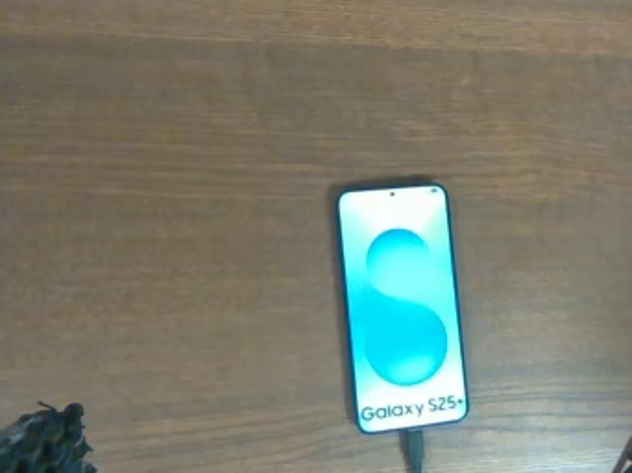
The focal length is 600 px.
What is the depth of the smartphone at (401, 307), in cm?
39.2
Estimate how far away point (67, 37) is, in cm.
37.6
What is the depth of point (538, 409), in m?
0.41
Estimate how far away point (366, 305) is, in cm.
39.1
